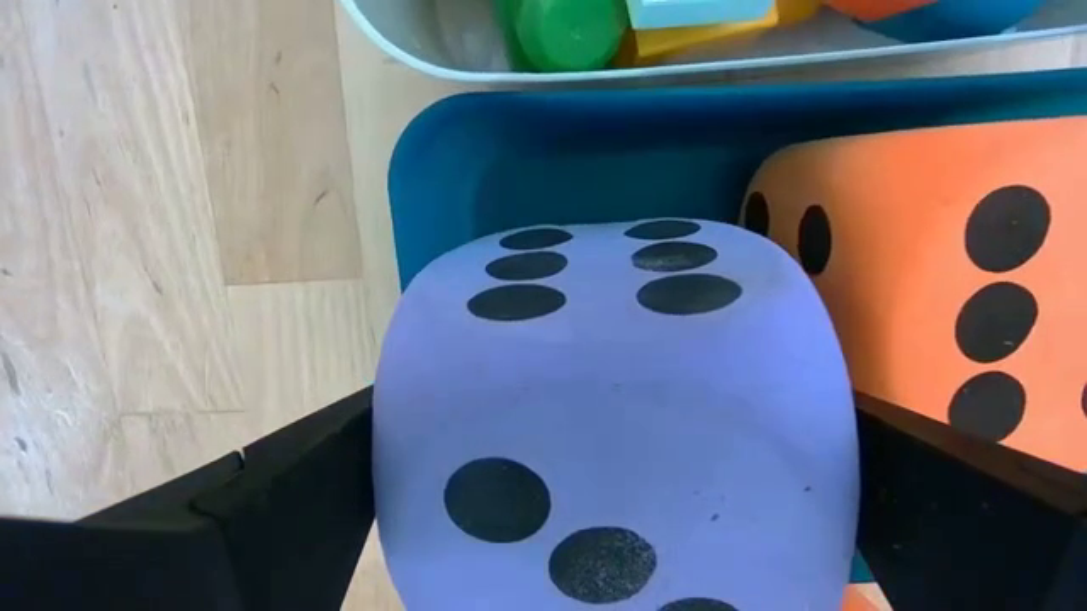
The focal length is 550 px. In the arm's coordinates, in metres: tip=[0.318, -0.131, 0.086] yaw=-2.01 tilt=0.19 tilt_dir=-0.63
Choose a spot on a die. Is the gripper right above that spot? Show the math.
Die: at (617, 425)
Where the gripper would land: (599, 402)
Offset right in the picture ≈ -0.002 m
Offset up in the picture ≈ 0.009 m, after correcting for the viewing angle (in raw pixels, the point is below the landing spot)
Picture right, in the arm's axes = (cos(yaw), sin(yaw)) = (cos(-2.01), sin(-2.01)) = (-0.425, -0.905)
Picture up, in the arm's axes = (-sin(yaw), cos(yaw)) = (0.905, -0.425)
Move = offset right × picture right + offset up × picture up = -0.002 × (-0.425, -0.905) + 0.009 × (0.905, -0.425) = (0.009, -0.002) m
Goal = tip + move = (0.318, -0.131) + (0.009, -0.002) = (0.327, -0.133) m
Distance to move = √(0.009² + (-0.002)²) = 0.009 m
Lined up (within 0.02 m)? 0.009 < 0.02, so yes
